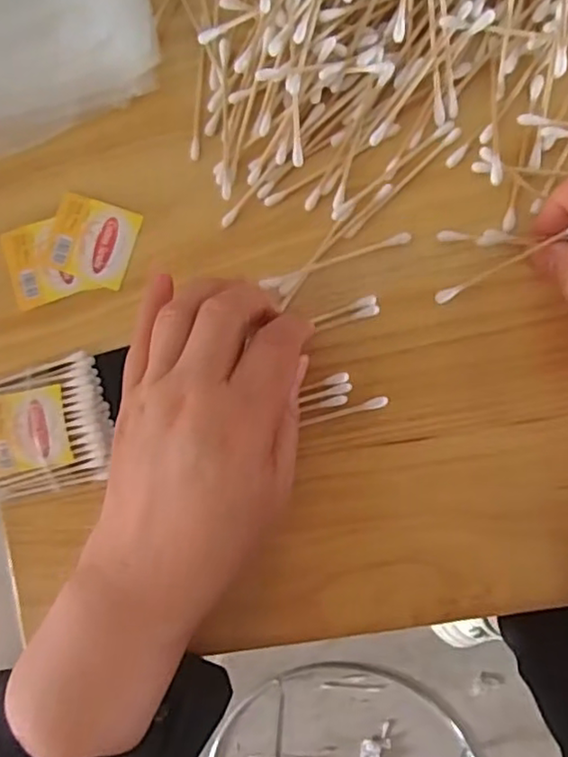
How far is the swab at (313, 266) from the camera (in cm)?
29.9
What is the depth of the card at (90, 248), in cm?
31.6
